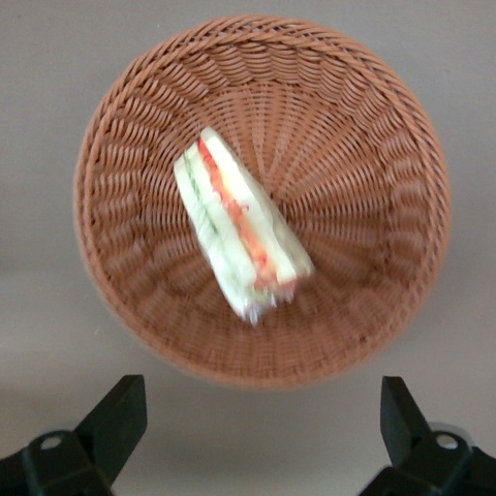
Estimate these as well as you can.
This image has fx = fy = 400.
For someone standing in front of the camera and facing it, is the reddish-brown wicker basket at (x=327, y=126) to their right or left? left
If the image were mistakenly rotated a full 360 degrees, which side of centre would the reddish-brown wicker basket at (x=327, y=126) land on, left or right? right
